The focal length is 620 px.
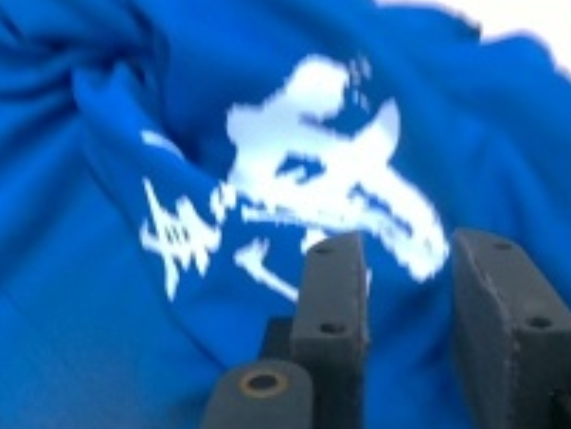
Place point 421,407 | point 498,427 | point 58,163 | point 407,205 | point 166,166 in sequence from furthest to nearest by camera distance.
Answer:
point 58,163, point 166,166, point 407,205, point 421,407, point 498,427

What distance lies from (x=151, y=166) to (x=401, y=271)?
0.241 ft

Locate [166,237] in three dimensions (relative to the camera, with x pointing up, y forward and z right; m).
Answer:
(-0.006, 0.153, -0.028)

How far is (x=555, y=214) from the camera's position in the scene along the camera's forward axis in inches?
5.22

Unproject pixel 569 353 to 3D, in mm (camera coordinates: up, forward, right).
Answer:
(-17, 70, 34)

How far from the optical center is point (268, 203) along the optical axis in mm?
146

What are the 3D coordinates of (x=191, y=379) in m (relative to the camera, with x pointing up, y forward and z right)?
(-0.035, 0.131, -0.019)

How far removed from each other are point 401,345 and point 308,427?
6.3 centimetres

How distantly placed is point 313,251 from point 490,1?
12.7cm

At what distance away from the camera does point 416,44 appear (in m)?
0.17

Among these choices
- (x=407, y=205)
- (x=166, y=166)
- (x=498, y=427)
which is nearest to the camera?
(x=498, y=427)

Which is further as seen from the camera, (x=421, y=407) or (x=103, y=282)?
(x=103, y=282)

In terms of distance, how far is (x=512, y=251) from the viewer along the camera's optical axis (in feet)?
0.29

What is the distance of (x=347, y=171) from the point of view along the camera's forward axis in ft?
0.48

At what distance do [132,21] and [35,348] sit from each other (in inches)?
3.75

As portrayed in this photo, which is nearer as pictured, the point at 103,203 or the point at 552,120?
the point at 552,120

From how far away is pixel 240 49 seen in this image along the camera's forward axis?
16.8 cm

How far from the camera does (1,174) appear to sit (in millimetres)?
189

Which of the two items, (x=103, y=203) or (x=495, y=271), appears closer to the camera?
(x=495, y=271)

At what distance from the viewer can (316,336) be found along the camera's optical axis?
0.07 m

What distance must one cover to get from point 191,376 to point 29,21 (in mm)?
128

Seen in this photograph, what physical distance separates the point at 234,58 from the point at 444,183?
2.59 inches

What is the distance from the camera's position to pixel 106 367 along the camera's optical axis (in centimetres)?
15.1
